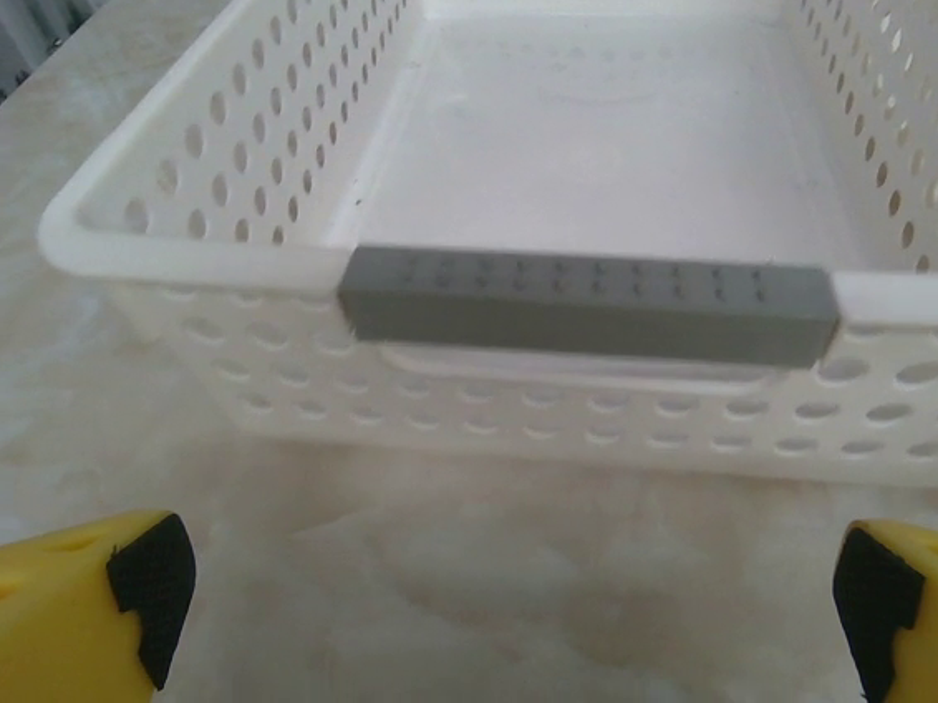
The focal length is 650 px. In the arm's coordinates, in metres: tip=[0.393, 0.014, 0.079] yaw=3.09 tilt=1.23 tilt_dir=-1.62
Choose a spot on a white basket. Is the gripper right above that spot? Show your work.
White basket: at (728, 85)
Where the gripper would land: (515, 680)
Offset right in the image ≈ 0.097 m
Offset up in the image ≈ 0.237 m
Image right, in the arm's axes = (cos(yaw), sin(yaw)) = (cos(3.09), sin(3.09)) = (-0.999, 0.052)
Image up, in the arm's axes = (-sin(yaw), cos(yaw)) = (-0.052, -0.999)
Move = offset right * image right + offset up * image up = 0.097 * (-0.999, 0.052) + 0.237 * (-0.052, -0.999) = (-0.109, -0.232) m
Target = tip + move = (0.393, 0.014) + (-0.109, -0.232) = (0.284, -0.218) m
Distance to move = sqrt((-0.109)^2 + (-0.232)^2) = 0.256 m
Lined up (within 0.02 m)? 0.256 >= 0.02, so no
